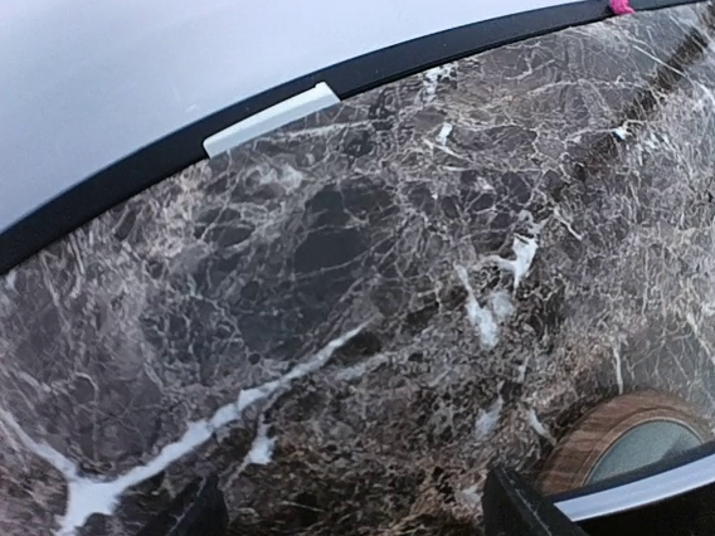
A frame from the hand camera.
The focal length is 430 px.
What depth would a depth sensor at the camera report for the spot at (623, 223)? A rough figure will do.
Roughly 153 mm.
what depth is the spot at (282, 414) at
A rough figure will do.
Roughly 117 mm.
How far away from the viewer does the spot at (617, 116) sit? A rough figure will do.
Roughly 176 mm.
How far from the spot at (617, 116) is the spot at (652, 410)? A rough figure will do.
Roughly 137 mm.
